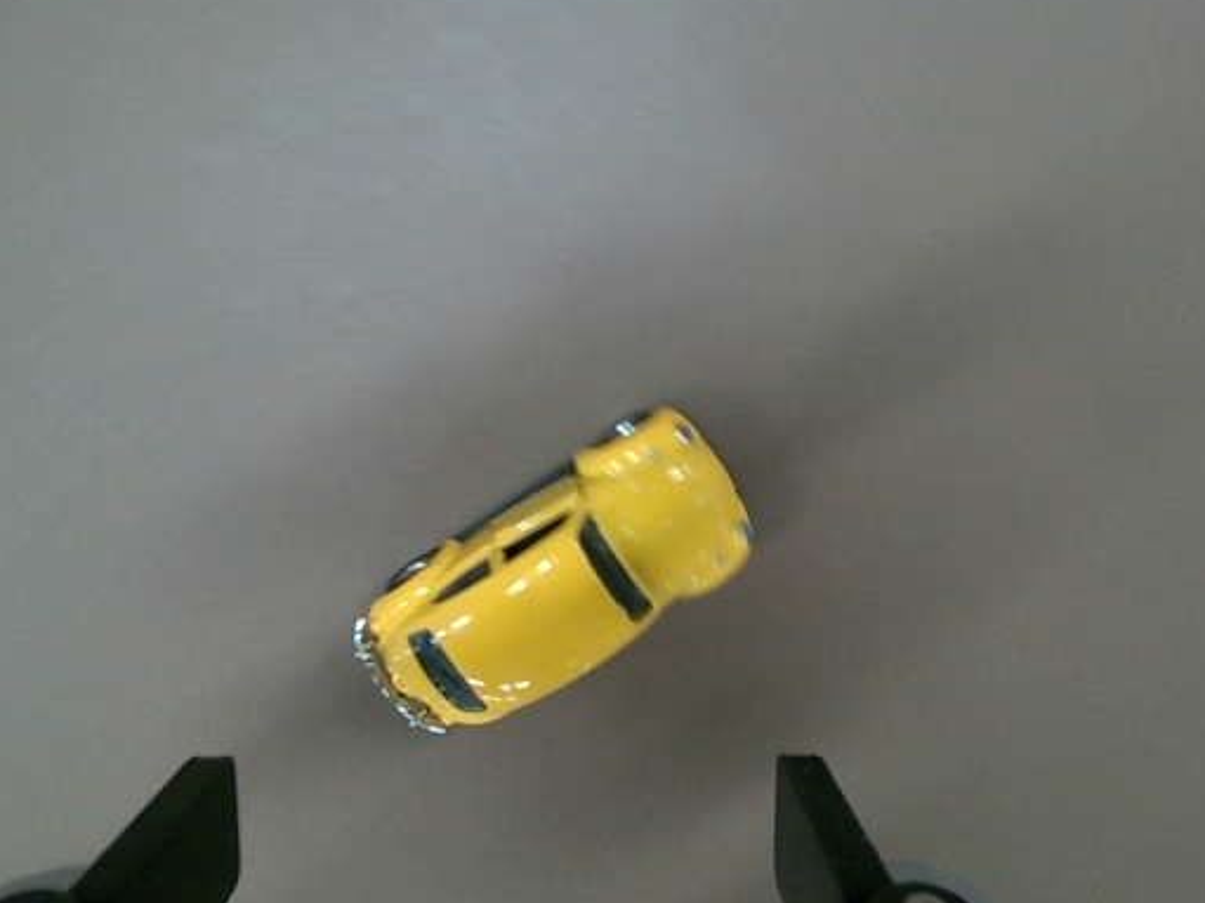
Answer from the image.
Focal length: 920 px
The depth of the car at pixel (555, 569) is 0.22 meters.
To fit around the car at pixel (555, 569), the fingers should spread 0.05 meters.
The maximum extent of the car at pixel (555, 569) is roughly 0.11 meters.
